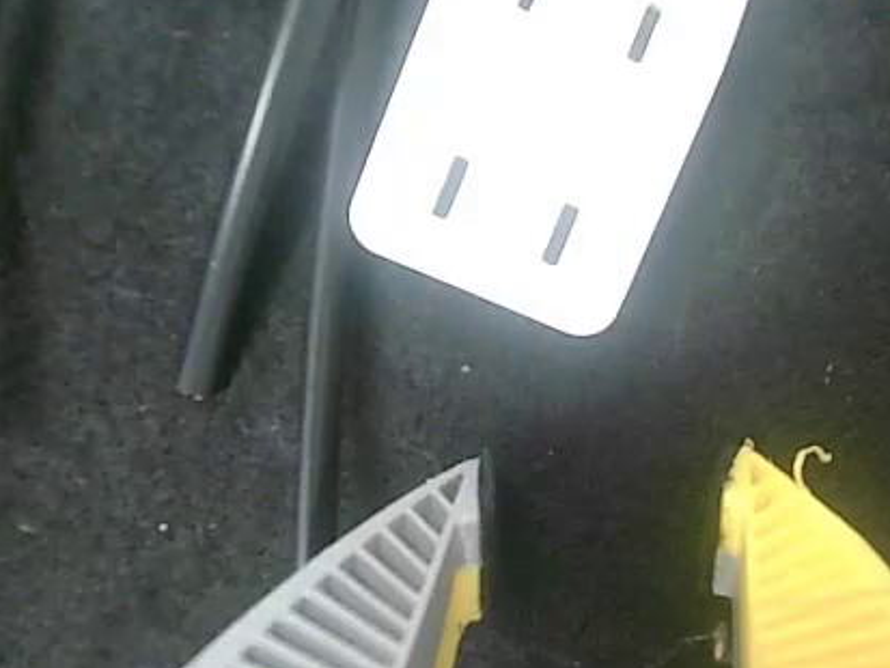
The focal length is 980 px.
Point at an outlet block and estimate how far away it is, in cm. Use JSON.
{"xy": [563, 98], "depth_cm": 9.7}
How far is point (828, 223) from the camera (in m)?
0.124
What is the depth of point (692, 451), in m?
0.128
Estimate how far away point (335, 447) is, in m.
0.126
